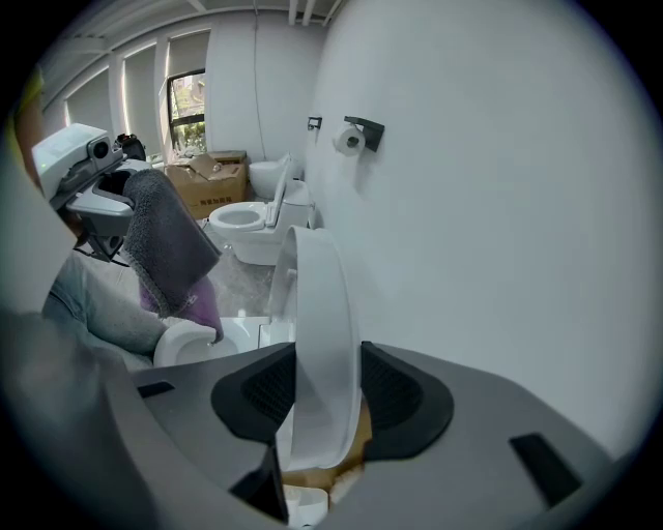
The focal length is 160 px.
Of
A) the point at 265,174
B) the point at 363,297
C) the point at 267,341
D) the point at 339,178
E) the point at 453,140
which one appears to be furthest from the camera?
the point at 265,174

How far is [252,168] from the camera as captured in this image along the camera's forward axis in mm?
1729

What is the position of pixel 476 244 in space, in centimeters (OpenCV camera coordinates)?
(24.8, -3.7, 21.1)

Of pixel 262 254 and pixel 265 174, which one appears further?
pixel 265 174

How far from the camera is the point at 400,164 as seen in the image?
0.36 meters

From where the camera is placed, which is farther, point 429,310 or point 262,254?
point 262,254

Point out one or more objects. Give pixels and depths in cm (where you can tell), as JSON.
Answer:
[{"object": "cloth", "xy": [165, 248]}, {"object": "toilet-roll holder", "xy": [357, 134], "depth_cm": 43.3}]

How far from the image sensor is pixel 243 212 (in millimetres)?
1073

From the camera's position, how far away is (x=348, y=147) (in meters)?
0.47

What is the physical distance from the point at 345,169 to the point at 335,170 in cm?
18.0

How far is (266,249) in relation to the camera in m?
1.18

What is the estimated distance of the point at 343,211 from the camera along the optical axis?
762 millimetres

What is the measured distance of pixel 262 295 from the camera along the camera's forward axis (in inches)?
43.03

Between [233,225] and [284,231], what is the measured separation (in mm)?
343

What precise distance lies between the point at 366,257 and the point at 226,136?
9.127 ft

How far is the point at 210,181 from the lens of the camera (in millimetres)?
1240

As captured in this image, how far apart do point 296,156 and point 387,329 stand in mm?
2647

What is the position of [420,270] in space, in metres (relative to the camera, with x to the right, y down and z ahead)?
(0.208, 0.010, 0.339)
